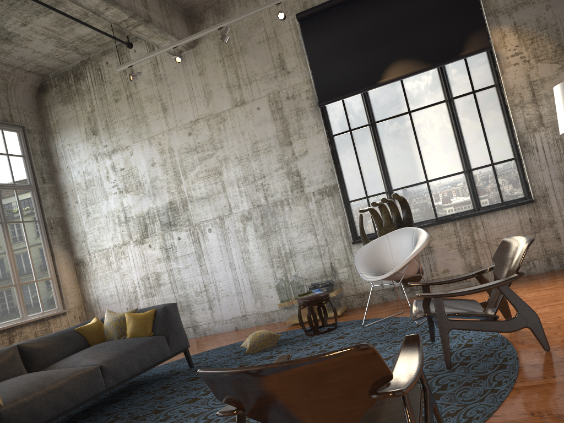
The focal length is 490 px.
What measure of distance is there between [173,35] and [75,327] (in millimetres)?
4515

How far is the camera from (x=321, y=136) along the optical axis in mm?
7393

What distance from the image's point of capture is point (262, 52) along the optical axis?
7.64 meters

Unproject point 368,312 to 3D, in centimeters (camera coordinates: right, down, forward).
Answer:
(120, 117, 673)

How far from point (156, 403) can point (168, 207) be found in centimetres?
429

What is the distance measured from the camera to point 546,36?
6348 millimetres

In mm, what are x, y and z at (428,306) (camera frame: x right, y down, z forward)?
(1269, 685, 4221)

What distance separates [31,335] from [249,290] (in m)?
3.58

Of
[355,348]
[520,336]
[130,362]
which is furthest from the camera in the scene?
[130,362]

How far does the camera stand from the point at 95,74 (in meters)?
8.70

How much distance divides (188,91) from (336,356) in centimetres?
718

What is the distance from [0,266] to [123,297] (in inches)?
79.0

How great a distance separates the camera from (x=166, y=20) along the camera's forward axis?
732 cm

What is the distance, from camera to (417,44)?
6.86 m

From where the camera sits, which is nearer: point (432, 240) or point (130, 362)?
point (130, 362)

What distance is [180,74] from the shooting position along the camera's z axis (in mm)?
8132

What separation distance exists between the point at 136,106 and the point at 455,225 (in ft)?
18.4

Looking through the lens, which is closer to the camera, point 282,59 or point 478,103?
point 478,103

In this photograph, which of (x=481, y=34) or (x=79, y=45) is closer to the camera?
(x=481, y=34)

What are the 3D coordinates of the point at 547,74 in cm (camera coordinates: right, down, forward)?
(346, -199, 637)

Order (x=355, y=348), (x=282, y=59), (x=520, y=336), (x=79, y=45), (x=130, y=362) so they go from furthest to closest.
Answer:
(x=79, y=45), (x=282, y=59), (x=130, y=362), (x=520, y=336), (x=355, y=348)

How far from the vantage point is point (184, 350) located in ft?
19.0

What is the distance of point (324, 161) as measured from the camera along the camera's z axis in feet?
24.3
